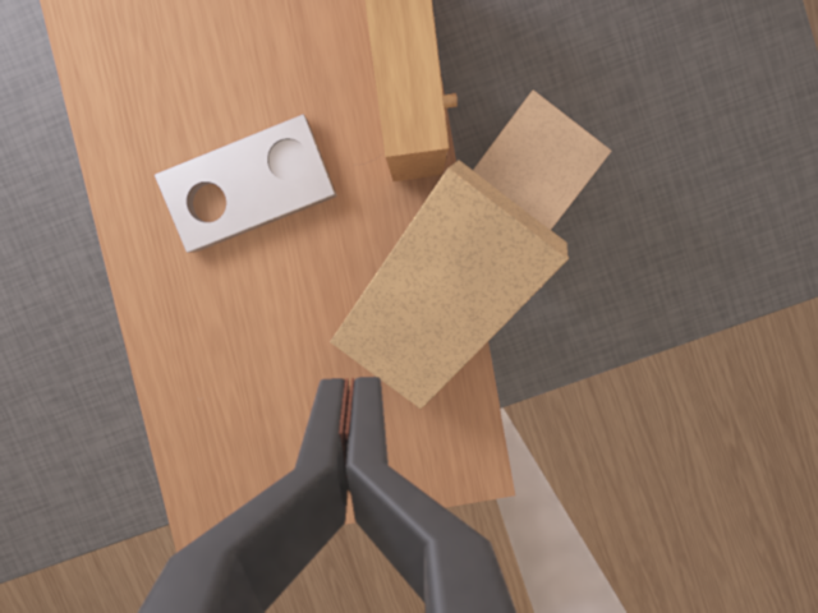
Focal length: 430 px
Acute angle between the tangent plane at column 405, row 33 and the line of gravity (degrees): 90 degrees
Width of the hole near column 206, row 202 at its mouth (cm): 2.7 cm
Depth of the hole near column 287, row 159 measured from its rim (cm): 0.3 cm
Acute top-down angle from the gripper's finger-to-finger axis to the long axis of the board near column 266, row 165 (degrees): 19 degrees
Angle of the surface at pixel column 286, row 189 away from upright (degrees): 90 degrees
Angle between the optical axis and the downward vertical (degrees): 5 degrees
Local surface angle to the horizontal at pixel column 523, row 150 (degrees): 0 degrees
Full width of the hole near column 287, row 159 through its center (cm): 2.7 cm
